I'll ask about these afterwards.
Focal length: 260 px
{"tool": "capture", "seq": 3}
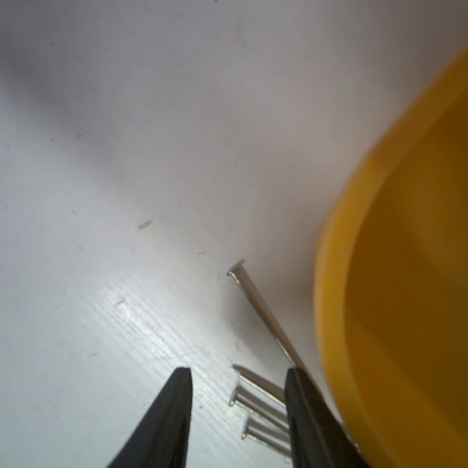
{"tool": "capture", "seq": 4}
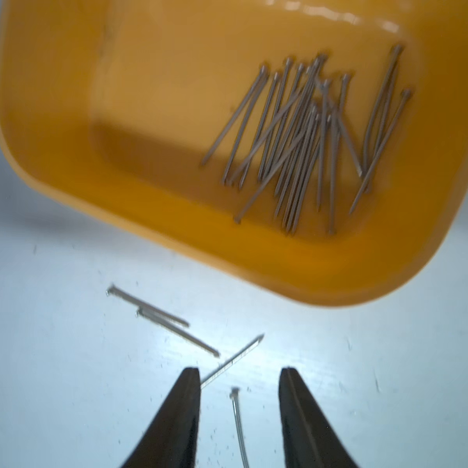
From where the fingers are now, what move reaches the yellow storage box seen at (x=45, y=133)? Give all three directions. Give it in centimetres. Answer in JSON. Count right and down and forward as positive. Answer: {"right_cm": -12.9, "down_cm": -6.5, "forward_cm": 11.8}
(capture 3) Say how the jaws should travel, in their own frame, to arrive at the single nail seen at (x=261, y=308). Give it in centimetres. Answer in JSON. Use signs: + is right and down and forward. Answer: {"right_cm": 1.0, "down_cm": -0.5, "forward_cm": 3.0}
